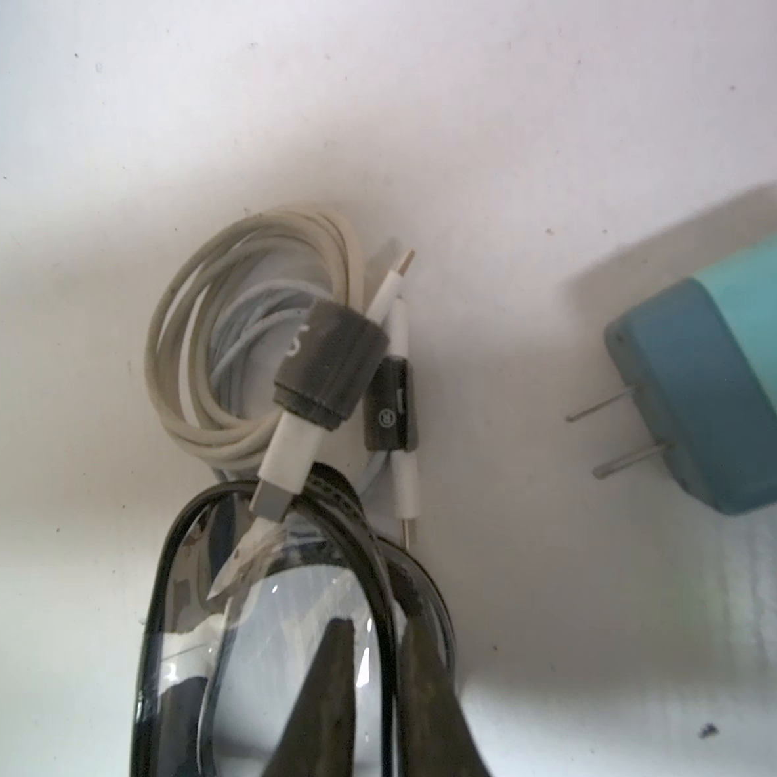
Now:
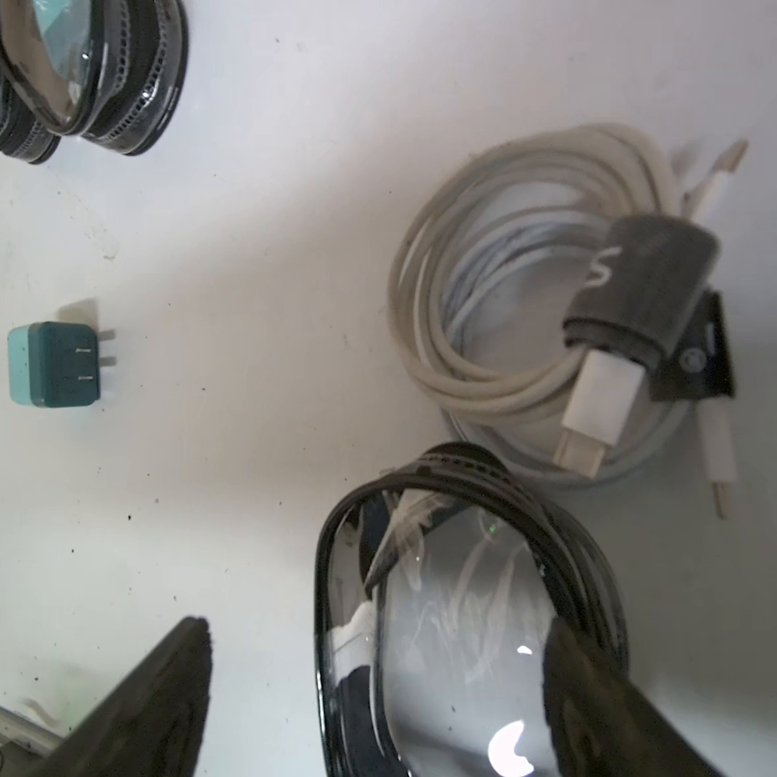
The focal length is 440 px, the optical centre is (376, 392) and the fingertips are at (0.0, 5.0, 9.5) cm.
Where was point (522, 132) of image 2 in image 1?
[285, 199]
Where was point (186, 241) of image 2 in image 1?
out of view
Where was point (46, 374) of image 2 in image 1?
out of view
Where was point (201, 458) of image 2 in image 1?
out of view
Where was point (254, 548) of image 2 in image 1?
[30, 578]
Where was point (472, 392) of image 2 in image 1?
[207, 439]
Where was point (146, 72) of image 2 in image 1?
out of view
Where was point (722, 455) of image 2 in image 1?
[407, 497]
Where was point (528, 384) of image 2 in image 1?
[245, 436]
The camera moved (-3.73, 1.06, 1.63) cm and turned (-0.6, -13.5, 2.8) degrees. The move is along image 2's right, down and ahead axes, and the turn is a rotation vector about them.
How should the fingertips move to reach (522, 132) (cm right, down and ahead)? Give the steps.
In image 1: (285, 199)
Lens distortion: small
With the camera's turn undone = (285, 199) rotated by (0.6, 13.5, -2.8) degrees = (381, 200)
Shift in x = 381 − 522 = -141 px
Pixels from centre = 381 − 376 = 5 px
Depth = (focal length × move right − pixels from centre × move ahead) / shift = (440 × (-3.73) − 5 × 1.63) / (-141) = (-1641.2 − 8.15) / (-141) = -1649.35 / (-141) = 11.7 cm
Right of the camera ≈ 3.9 cm
Down from the camera ≈ -6.5 cm
Offset = (right, down, depth) − fingertips = (3.9, -6.5, 11.7) − (0.0, 5.0, 9.5) = (3.9, -11.5, 2.2) cm
If I closed now, would that point be between the fingertips? no
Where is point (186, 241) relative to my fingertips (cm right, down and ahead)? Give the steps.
In image 1: out of view, so can't triangulate
Depth ≈ 19.4 cm
Right of the camera ≈ -8.4 cm
Down from the camera ≈ -6.2 cm
Offset = (right, down, depth) − fingertips = (-8.4, -6.2, 19.4) − (0.0, 5.0, 9.5) = (-8.4, -11.2, 9.9) cm
If I closed now, would that point be between the fingertips? no
